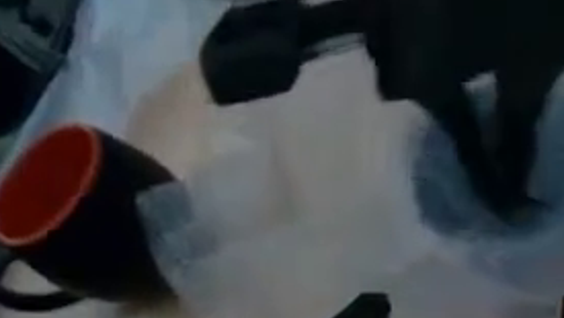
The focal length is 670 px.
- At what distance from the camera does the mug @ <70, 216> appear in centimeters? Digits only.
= 41.8
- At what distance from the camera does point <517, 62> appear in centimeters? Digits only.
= 21.6
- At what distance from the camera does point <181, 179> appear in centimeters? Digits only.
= 55.1
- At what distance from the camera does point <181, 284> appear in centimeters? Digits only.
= 48.0
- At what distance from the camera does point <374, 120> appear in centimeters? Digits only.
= 47.2
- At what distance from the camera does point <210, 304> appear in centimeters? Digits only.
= 46.2
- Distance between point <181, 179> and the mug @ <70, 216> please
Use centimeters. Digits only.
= 14.1
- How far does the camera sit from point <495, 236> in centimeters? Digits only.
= 27.3
